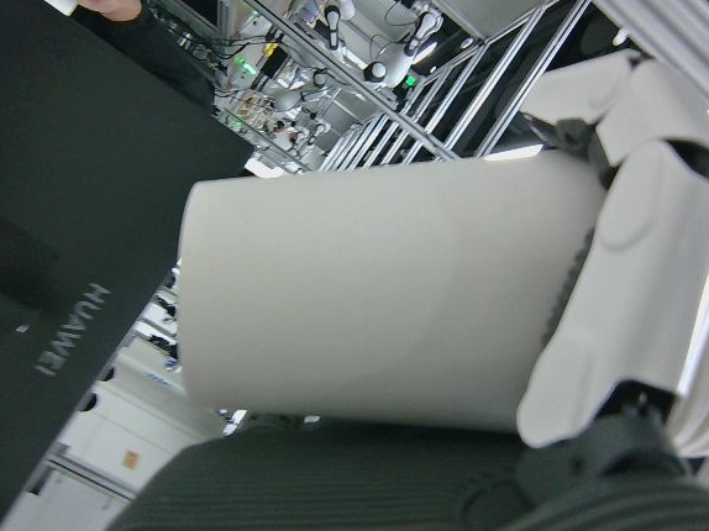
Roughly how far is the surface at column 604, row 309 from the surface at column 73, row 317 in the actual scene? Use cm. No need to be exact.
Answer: roughly 59 centimetres
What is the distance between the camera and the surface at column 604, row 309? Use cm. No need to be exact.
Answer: 8 centimetres from the camera.
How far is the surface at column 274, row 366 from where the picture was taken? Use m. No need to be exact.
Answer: Its depth is about 0.11 metres.
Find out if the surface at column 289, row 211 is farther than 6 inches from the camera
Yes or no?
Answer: No
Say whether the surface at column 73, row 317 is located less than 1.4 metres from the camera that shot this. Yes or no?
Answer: Yes
